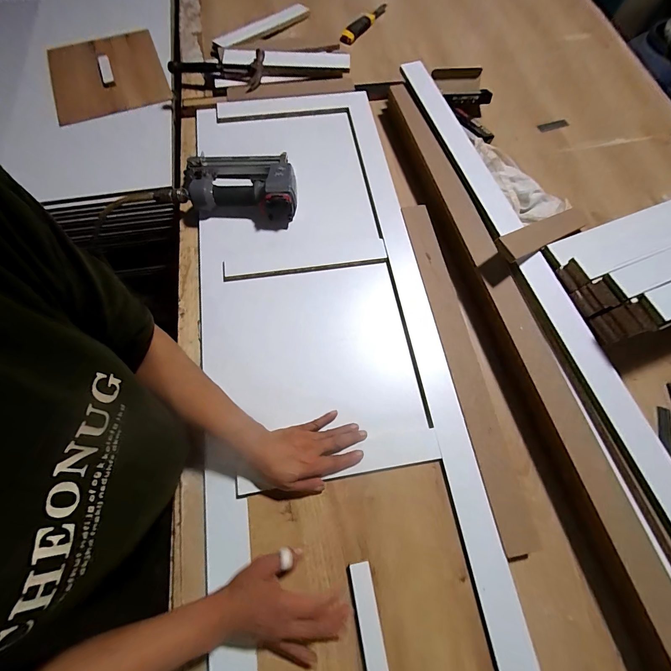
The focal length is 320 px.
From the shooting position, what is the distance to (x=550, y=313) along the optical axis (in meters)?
0.517

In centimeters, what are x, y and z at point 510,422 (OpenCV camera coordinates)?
(28.5, 14.2, 51.4)

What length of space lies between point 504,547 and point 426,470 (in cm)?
13.7

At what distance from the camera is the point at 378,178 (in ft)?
2.283

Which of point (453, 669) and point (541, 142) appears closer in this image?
point (453, 669)

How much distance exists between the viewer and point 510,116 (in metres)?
0.782

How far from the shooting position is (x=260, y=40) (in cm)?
83.2

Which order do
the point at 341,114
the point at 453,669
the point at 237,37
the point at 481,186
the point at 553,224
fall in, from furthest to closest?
1. the point at 237,37
2. the point at 341,114
3. the point at 481,186
4. the point at 553,224
5. the point at 453,669

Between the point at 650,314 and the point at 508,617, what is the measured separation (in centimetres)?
44.4

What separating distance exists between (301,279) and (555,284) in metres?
0.441

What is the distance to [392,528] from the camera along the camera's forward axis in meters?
0.447

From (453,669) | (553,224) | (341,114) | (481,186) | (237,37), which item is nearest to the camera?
(453,669)

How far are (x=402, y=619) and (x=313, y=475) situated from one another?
21.0cm

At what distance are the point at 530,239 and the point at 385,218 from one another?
0.876 feet

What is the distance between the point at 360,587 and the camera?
40.8 centimetres

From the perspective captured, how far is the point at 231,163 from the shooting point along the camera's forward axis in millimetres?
651

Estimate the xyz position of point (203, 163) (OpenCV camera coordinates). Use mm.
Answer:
(-271, -355, 649)

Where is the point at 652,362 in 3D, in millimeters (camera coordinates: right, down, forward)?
(556, 47, 553)

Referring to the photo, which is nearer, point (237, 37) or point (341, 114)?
point (341, 114)

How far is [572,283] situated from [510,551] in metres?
0.420

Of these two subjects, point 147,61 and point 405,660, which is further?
point 147,61

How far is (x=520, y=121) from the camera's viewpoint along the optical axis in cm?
78.3

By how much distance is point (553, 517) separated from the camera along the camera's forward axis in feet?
1.527
